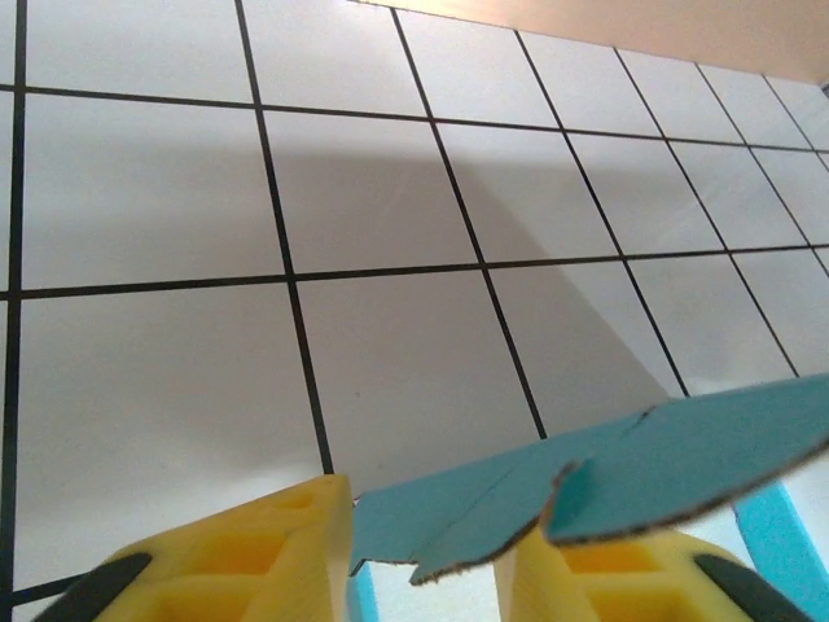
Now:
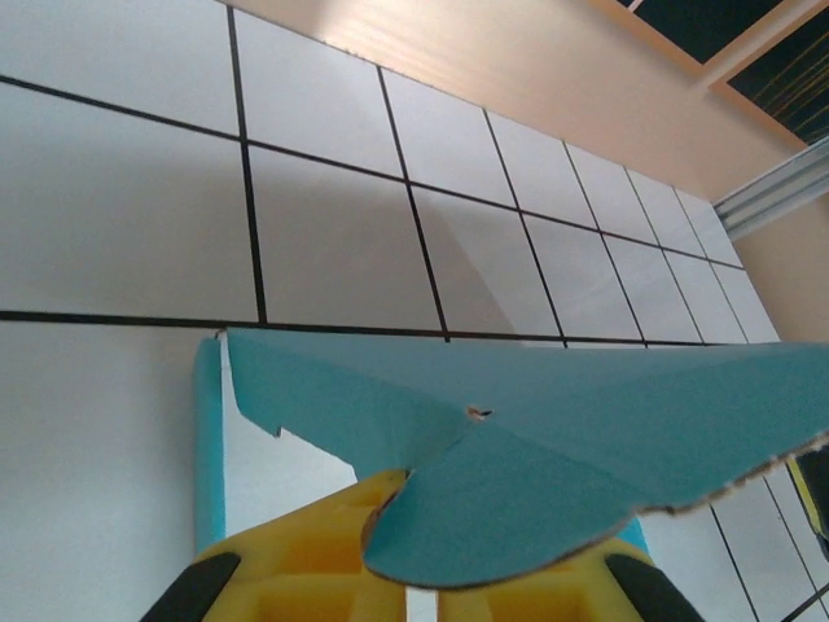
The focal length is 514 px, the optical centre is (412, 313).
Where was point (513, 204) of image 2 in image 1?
[555, 124]
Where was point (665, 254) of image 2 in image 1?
[753, 153]
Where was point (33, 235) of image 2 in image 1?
[71, 222]
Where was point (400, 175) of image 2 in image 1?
[424, 114]
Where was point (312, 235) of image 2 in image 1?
[333, 186]
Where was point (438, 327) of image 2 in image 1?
[476, 262]
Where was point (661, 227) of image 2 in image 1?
[747, 123]
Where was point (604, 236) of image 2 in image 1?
[671, 143]
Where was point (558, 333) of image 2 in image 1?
[618, 254]
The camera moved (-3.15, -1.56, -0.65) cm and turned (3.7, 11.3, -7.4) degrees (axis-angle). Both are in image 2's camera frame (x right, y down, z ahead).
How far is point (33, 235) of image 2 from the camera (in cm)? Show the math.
Same point in image 1: (71, 222)
Lens distortion: small
With the camera's turn undone = (71, 222) rotated by (-3.7, -11.3, 7.4) degrees = (-77, 186)
Parallax in x = -77 - 33 = -110 px
Pixels from centre = -77 - 412 = -489 px
Depth = (focal length × move right - pixels from centre × move ahead) / parallax = (514 × (-3.15) - (-489) × (-0.65)) / (-110) = (-1619.1 - 317.85) / (-110) = -1936.95 / (-110) = 17.6 cm
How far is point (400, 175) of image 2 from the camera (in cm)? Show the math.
Same point in image 1: (424, 114)
Lens distortion: small
With the camera's turn undone = (424, 114) rotated by (-3.7, -11.3, 7.4) degrees = (346, 146)
Parallax in x = 346 - 400 = -54 px
Pixels from centre = 346 - 412 = -66 px
Depth = (focal length × move right - pixels from centre × move ahead) / parallax = (514 × (-3.15) - (-66) × (-0.65)) / (-54) = (-1619.1 - 42.9) / (-54) = -1662 / (-54) = 30.8 cm
